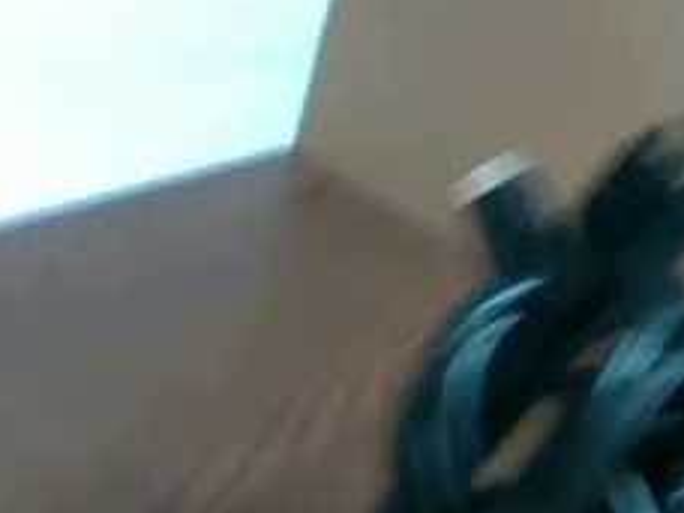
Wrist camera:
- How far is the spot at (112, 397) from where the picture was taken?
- ~705 millimeters
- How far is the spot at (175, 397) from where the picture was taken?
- ~719 millimeters
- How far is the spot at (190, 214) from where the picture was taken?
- ~963 millimeters
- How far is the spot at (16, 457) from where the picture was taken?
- ~636 millimeters
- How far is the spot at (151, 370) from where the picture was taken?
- ~742 millimeters
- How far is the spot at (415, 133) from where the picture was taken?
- ~1055 millimeters
